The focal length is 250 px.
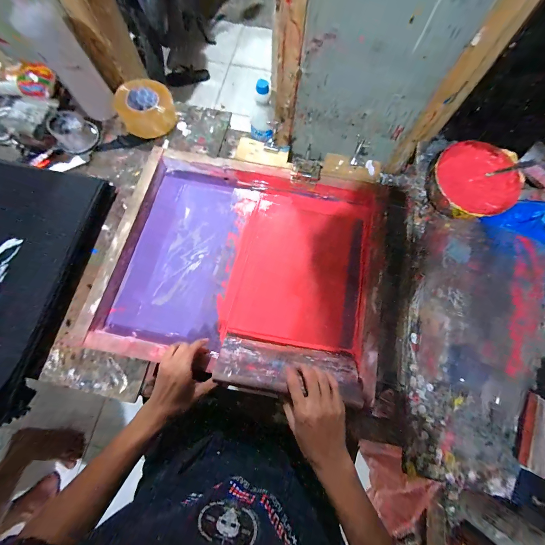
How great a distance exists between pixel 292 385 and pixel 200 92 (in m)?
1.64

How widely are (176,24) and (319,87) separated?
3.820ft

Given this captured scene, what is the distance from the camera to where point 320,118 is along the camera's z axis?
62.5 cm

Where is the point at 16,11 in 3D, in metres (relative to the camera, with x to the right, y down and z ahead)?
(-0.456, -0.466, 0.438)

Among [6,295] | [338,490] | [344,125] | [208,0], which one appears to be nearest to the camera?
[338,490]

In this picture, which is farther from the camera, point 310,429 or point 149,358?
point 149,358

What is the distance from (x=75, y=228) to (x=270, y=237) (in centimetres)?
41.5

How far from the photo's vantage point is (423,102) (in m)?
0.54

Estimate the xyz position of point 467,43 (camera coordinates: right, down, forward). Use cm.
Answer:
(34.8, -40.8, 43.8)

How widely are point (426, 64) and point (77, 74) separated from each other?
0.73 meters

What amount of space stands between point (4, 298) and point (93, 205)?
0.780ft

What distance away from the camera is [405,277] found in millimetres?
548

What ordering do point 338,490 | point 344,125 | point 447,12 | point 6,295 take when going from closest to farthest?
1. point 338,490
2. point 447,12
3. point 6,295
4. point 344,125

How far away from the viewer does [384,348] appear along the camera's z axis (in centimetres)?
52.2

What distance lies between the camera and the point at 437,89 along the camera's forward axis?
0.51m

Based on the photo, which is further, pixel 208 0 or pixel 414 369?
pixel 208 0

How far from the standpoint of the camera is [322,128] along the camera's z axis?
0.65m

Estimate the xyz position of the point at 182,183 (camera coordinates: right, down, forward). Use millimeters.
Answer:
(-210, -208, 575)

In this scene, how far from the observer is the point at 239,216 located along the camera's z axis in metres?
0.56

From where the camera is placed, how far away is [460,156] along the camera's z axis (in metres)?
0.54

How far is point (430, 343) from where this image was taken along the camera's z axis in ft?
1.57

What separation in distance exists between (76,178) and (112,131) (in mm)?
152
